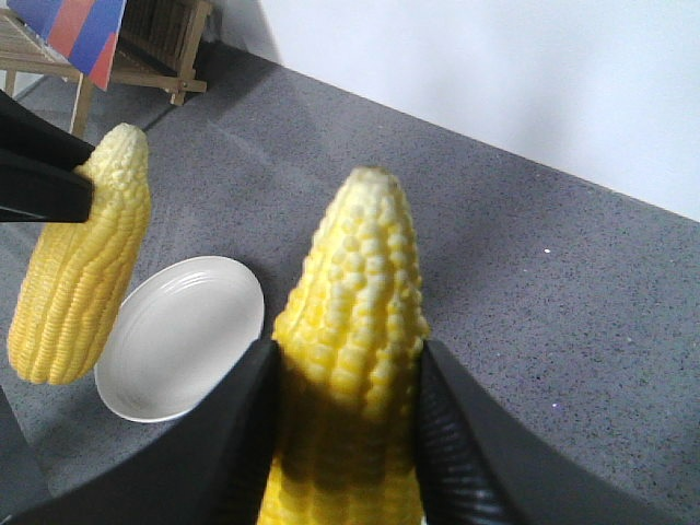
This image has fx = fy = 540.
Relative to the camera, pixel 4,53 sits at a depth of 74.1cm.
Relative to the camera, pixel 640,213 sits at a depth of 52.2cm.
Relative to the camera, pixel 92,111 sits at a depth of 102.3cm.
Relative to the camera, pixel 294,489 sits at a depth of 10.2cm.
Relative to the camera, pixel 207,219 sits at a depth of 71.5cm.
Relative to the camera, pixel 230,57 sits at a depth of 97.8cm.
